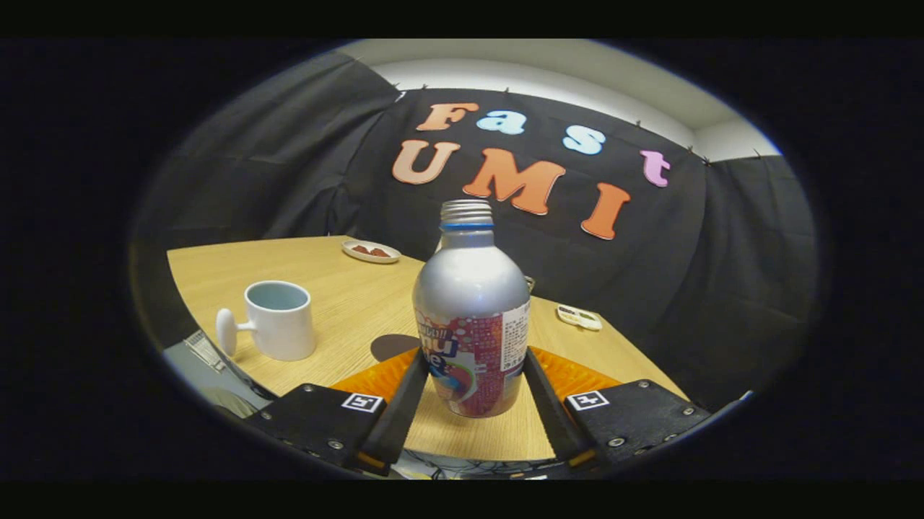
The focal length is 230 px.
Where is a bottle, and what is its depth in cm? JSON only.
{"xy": [473, 324], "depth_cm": 10.8}
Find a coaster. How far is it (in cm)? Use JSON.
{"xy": [390, 346], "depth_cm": 31.2}
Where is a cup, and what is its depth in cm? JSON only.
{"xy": [278, 319], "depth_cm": 15.5}
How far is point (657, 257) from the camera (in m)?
0.740
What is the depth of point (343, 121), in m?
0.843
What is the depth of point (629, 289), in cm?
77.4
